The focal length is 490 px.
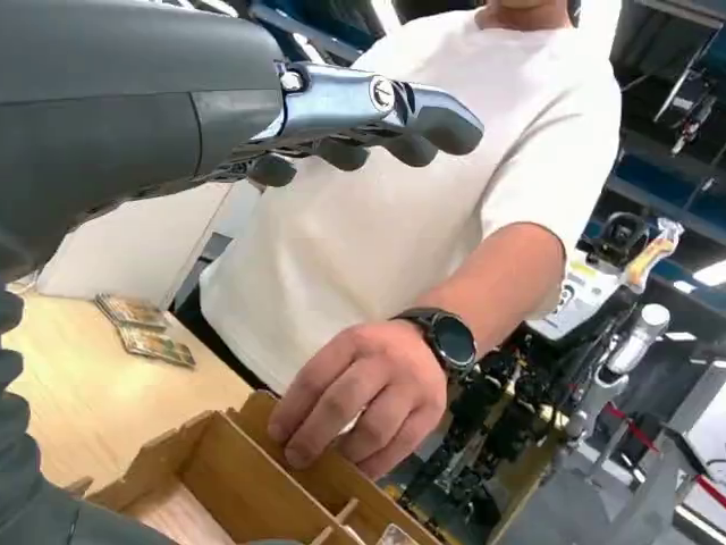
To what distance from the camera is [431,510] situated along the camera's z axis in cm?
208.9

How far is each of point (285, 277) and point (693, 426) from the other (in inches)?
226.53

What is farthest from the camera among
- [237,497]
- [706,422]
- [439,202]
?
[706,422]

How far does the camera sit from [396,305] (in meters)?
0.638

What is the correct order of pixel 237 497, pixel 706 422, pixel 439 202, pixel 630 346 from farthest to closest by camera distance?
pixel 706 422 → pixel 630 346 → pixel 439 202 → pixel 237 497

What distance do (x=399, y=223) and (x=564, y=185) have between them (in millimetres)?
197

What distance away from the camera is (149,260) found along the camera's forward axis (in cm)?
62.6

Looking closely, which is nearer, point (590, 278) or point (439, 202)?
point (439, 202)

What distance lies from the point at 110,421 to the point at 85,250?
0.748 ft

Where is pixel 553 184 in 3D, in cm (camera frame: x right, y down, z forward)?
(21.3, -9.9, 55.0)

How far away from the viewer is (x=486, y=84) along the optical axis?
63.0 centimetres

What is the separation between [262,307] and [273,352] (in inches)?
2.56

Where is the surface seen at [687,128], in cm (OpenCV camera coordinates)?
(126.0, -55.7, 189.3)

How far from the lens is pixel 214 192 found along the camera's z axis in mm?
651

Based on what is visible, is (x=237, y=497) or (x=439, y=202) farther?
(x=439, y=202)

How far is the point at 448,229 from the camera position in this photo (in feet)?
2.037

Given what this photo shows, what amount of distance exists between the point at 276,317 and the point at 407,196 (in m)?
0.242

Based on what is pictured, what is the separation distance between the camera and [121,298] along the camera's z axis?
0.616m

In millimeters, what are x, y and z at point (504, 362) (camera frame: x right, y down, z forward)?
(583, 374, 2020)

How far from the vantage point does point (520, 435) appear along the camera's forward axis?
6.270 feet

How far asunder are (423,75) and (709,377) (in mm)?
5800

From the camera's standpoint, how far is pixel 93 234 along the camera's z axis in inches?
21.45

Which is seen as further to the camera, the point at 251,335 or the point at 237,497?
the point at 251,335
